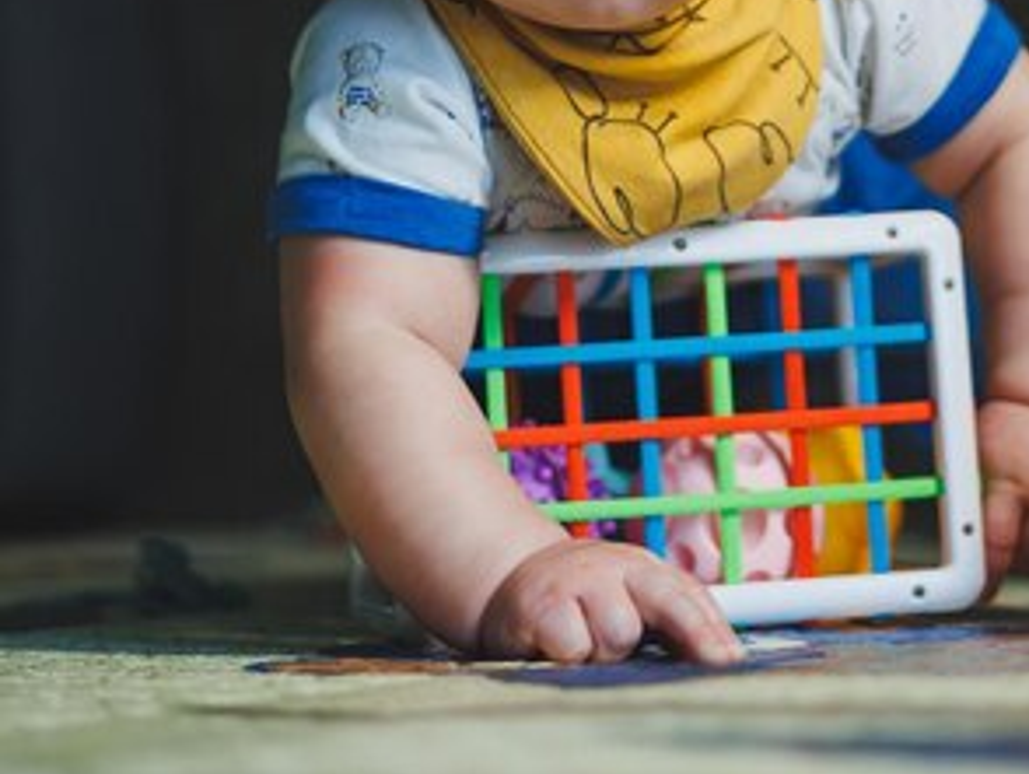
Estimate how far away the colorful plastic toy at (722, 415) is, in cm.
164.2
